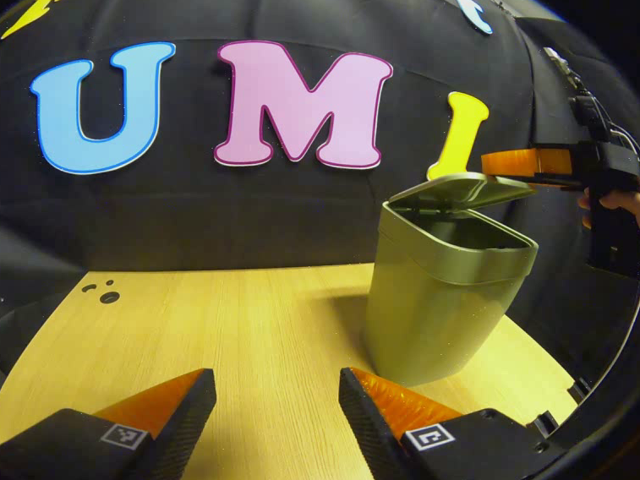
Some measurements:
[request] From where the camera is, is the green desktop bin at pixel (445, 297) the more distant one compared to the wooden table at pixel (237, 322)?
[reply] no
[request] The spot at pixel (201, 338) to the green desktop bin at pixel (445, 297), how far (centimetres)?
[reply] Roughly 42.8 cm.
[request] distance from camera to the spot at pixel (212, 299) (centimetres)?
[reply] Its depth is about 57.2 cm.
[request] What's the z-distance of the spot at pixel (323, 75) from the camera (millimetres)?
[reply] Maybe 428 mm.
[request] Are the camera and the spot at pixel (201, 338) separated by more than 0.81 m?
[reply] no
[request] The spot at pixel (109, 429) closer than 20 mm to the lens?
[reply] no
